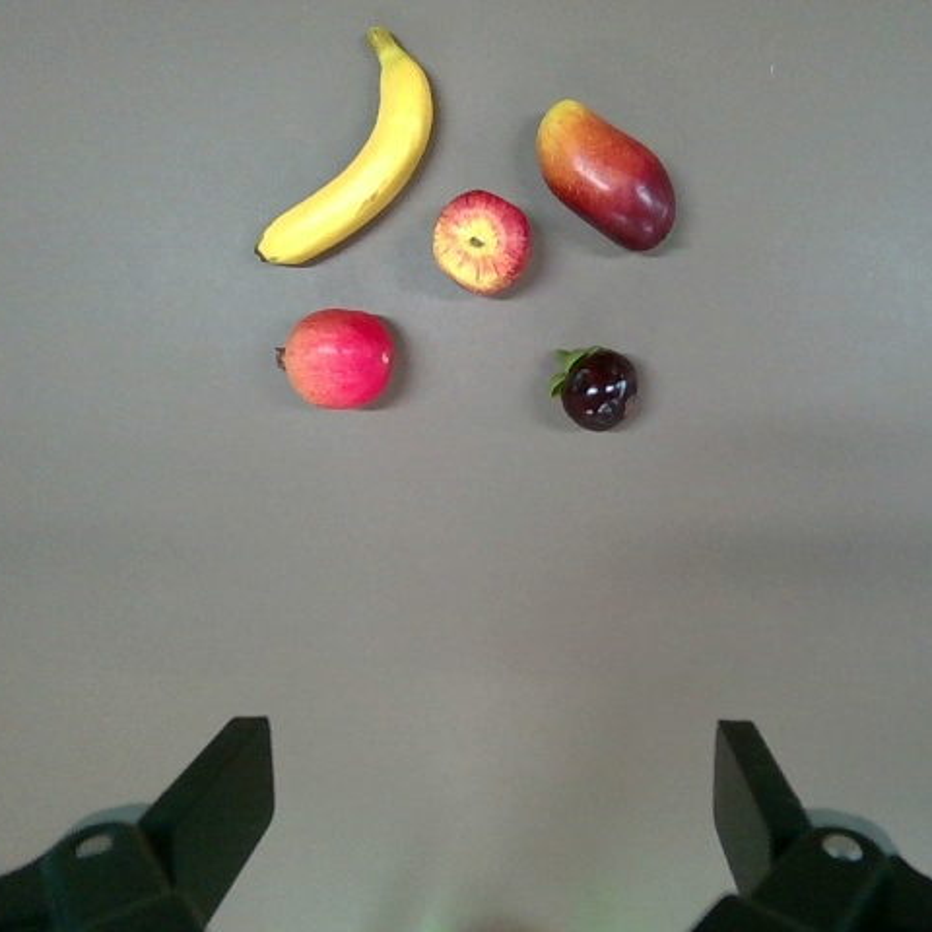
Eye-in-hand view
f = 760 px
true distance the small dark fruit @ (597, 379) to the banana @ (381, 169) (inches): 8.7
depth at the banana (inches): 21.6
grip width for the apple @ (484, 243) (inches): 2.8
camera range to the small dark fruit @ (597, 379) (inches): 21.7
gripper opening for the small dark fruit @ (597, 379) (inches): 2.5
